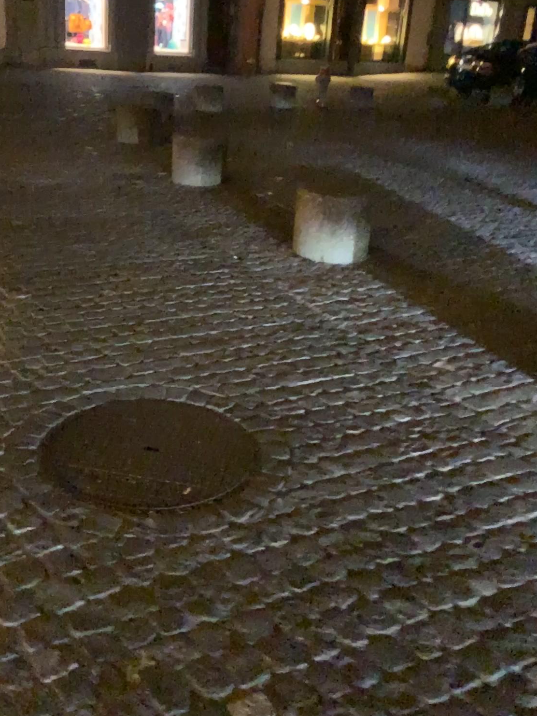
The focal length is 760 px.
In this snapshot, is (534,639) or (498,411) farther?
(498,411)

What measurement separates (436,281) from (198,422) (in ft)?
7.41

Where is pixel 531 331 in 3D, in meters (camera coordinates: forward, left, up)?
(3.86, -1.31, 0.13)

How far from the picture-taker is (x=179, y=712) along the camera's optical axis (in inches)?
64.4

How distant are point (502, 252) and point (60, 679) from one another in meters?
4.11

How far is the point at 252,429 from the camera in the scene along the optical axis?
275 cm

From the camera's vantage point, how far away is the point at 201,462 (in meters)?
2.53

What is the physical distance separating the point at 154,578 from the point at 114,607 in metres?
0.14

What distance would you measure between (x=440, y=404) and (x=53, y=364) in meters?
1.58

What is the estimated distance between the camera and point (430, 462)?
268 centimetres

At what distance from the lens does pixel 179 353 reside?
3.30m

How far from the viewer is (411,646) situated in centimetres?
188

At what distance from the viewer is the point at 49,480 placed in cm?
236

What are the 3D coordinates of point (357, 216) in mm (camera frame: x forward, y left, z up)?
(4841, -569, 909)

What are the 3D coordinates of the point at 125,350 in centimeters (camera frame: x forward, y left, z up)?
(329, 62, 3)

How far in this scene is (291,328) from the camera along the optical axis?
370cm

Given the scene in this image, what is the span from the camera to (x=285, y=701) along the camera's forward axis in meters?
1.69

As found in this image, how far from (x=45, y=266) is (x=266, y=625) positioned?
2.87 m

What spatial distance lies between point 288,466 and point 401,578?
1.95ft
